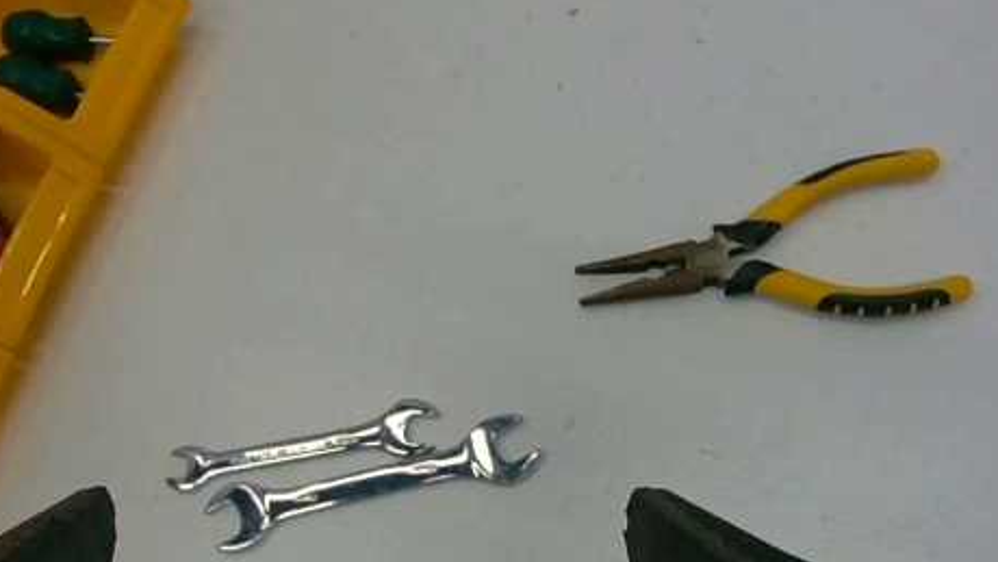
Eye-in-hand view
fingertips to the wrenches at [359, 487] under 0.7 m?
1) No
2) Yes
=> 2) Yes
